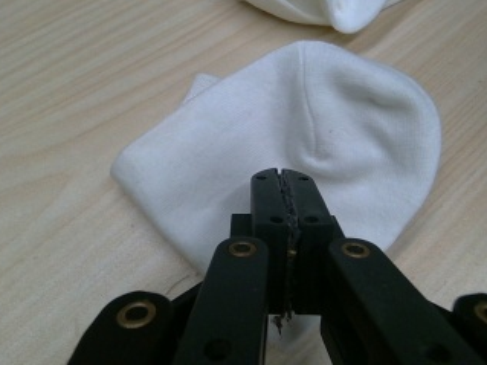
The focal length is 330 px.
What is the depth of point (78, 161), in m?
0.13
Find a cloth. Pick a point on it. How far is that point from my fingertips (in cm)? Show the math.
Where the fingertips would meet: at (280, 203), depth ~ 11.4 cm
Cloth: at (318, 113), depth ~ 10.7 cm
Ahead = object depth - fingertip depth = 10.7 - 11.4 = -0.7 cm
Right of the fingertips ~ 1.2 cm
Down from the fingertips ~ -2.9 cm
Total distance = sqrt(ahead**2 + right**2 + down**2) = sqrt((-0.7)**2 + 1.2**2 + (-2.9)**2) = 3.2 cm
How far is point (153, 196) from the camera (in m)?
0.10
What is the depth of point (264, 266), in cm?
6.3
